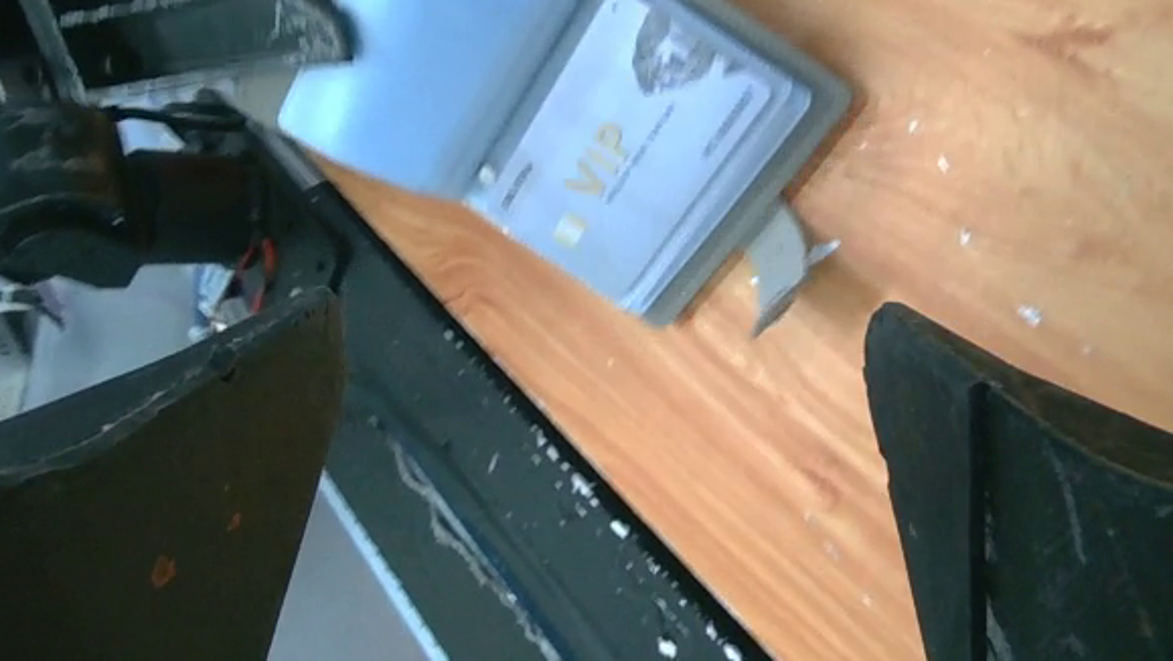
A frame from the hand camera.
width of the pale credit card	52 mm
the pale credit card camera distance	247 mm
